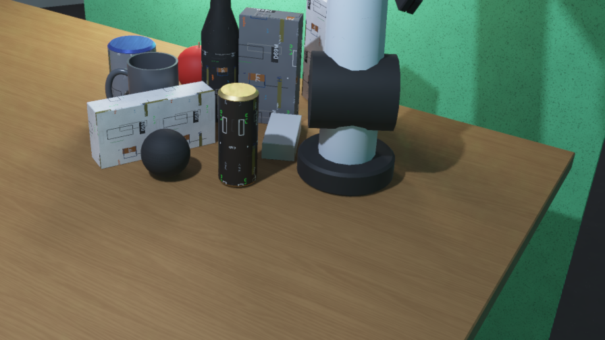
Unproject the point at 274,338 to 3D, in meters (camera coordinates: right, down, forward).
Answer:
(-0.028, 0.171, 0.758)

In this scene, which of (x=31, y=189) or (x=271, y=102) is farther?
(x=271, y=102)

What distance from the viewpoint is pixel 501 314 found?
1701 mm

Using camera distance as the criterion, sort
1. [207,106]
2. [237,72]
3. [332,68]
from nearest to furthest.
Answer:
[332,68] → [207,106] → [237,72]

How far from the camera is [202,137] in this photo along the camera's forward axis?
3.630 feet

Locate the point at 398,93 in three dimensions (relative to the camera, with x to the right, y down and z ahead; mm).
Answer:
(122, -98, 955)

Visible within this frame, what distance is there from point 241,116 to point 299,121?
0.20 m

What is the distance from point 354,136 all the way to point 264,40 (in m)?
0.23

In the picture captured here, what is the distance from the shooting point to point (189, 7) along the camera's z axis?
1.80 meters

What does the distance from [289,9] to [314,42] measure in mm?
469

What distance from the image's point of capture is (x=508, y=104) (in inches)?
58.59

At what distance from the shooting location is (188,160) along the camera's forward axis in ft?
3.32

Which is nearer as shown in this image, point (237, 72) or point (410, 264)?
point (410, 264)

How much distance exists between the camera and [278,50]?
112.7 cm

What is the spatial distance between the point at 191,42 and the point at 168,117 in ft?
2.69

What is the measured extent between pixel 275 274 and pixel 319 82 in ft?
0.84

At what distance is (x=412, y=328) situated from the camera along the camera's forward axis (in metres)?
0.78

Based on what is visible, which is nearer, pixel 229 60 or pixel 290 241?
pixel 290 241

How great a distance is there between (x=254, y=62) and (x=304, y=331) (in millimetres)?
504

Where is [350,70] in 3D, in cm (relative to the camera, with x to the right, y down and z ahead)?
(6.1, -12.7, 95.7)

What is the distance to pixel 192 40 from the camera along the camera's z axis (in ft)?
6.02

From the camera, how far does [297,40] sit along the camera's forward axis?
3.650ft

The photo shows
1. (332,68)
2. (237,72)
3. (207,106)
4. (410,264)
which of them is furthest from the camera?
(237,72)
